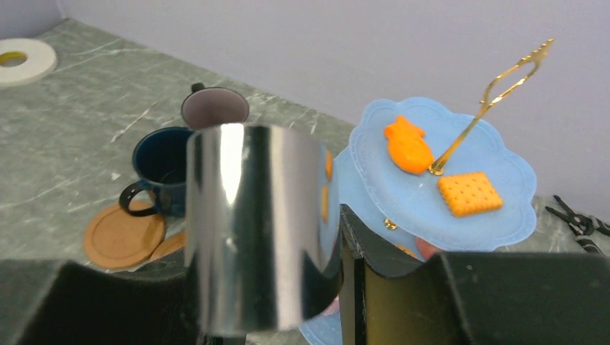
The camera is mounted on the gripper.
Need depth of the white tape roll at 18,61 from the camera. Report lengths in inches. 20.5 in
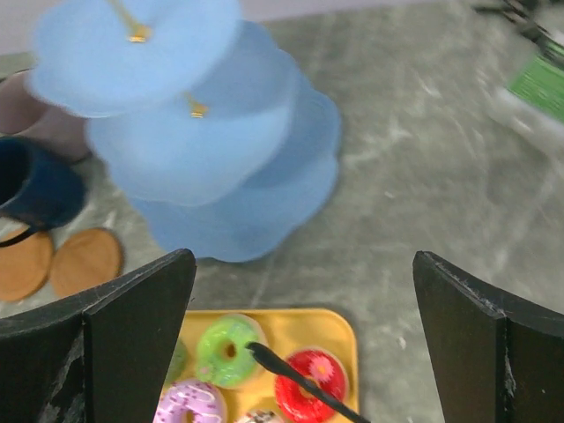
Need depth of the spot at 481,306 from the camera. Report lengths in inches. 3.3 in
